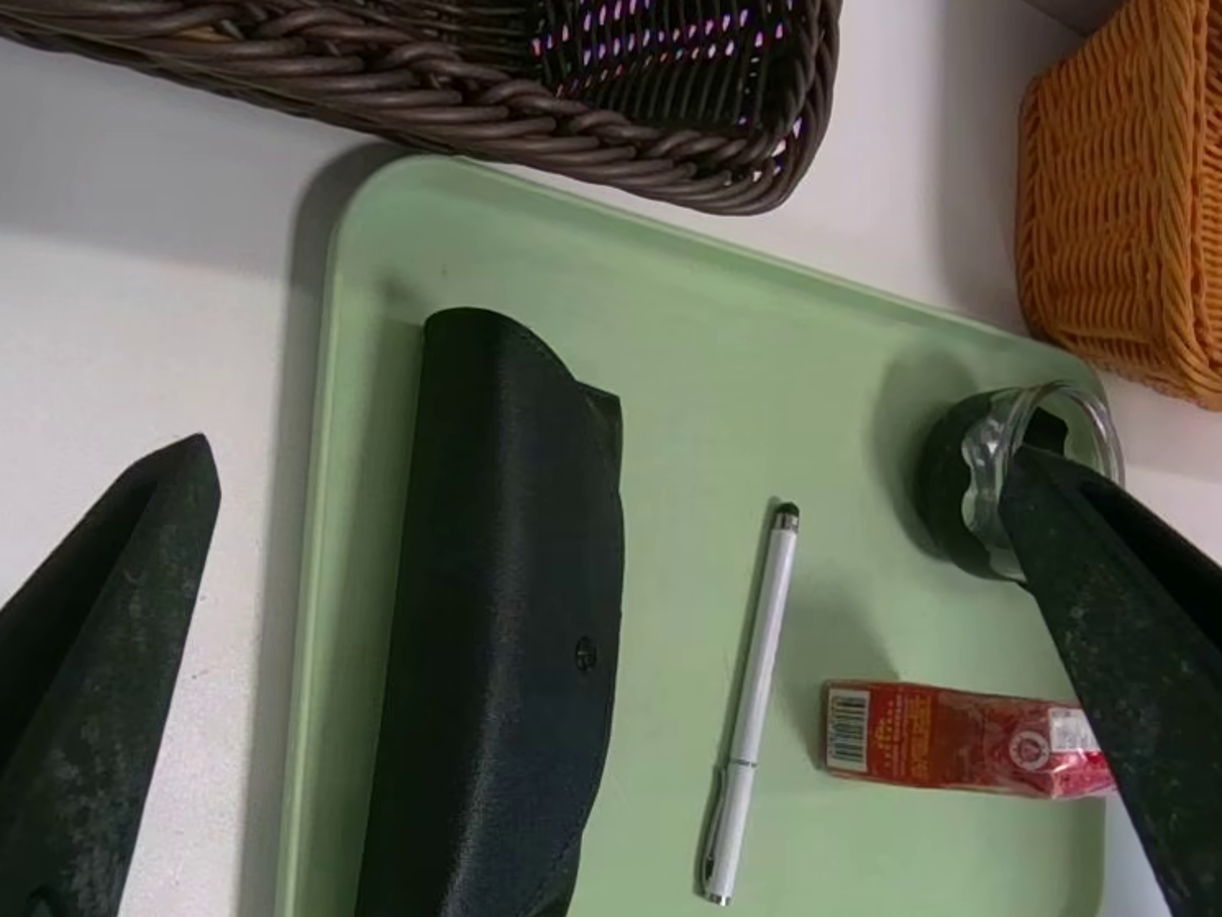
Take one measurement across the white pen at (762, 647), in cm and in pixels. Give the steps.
Actual size ≈ 13.8 cm
Opposite edges: (713, 902), (791, 504)
Apparent size = √((791 − 713)² + (902 − 504)²) = 406 px
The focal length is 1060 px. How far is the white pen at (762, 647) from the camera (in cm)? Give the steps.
Depth = focal length × actual size / apparent size = 1060 × 13.8 / 406 = 36.0 cm
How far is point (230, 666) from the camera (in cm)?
27.5
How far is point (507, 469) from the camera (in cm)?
27.5
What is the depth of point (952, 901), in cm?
42.3
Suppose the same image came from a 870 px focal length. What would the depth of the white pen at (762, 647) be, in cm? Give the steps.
Depth = focal length × actual size / apparent size = 870 × 13.8 / 406 = 29.6 cm
